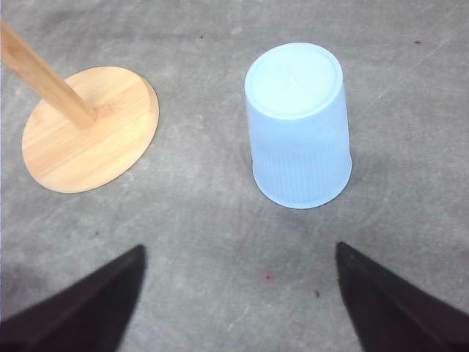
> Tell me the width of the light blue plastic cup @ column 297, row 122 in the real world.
About 0.063 metres.
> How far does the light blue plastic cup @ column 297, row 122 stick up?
About 0.108 metres.
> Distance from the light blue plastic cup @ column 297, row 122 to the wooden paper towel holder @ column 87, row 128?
About 0.241 metres.
